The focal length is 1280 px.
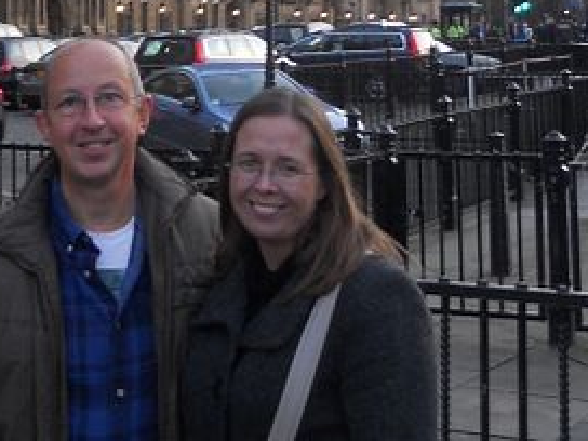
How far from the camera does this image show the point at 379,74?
77.6 feet

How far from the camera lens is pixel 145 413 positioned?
2523 mm

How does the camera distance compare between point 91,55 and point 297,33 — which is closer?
point 91,55

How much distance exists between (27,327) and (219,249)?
1.36ft

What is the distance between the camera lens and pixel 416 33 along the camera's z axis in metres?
33.8

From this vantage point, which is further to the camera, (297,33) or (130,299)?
(297,33)

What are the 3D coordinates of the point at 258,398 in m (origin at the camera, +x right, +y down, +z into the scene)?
(-0.07, 0.33, 2.40)

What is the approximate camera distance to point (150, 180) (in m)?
2.70

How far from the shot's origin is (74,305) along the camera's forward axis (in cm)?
250

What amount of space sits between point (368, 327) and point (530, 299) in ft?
5.16

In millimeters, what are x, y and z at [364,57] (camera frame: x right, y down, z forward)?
(1577, -3708, 29276)

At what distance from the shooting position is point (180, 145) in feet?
57.2

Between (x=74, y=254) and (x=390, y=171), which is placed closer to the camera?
(x=74, y=254)

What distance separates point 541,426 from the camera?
6787 mm

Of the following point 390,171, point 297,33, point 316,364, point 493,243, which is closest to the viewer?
point 316,364

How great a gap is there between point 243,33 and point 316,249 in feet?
89.2

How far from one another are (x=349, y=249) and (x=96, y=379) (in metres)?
0.55

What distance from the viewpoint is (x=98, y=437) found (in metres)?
2.50

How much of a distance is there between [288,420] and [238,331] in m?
0.20

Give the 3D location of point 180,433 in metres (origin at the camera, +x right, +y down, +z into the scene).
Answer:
(-0.22, 0.42, 2.53)

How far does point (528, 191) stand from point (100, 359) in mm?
15147

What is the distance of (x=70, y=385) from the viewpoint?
249 cm

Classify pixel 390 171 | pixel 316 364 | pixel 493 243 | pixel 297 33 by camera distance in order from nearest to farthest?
pixel 316 364 → pixel 390 171 → pixel 493 243 → pixel 297 33
